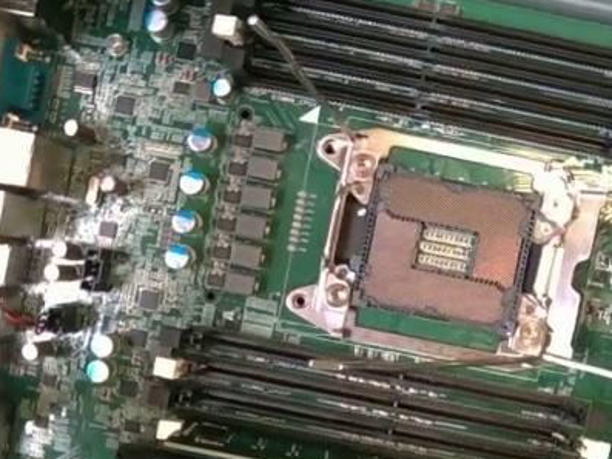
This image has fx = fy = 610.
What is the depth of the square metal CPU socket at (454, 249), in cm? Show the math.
Physical span: about 5.8 cm
Endpoints: (368, 234), (527, 263)
Apparent span = sqrt((527 - 368)^2 + (263 - 234)^2) = 162 px
Distance = focal length * physical span / apparent span = 610 * 5.8 / 162 = 21.8 cm
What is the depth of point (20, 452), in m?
0.222
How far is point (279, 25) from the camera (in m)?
0.213
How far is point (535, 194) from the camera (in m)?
0.214
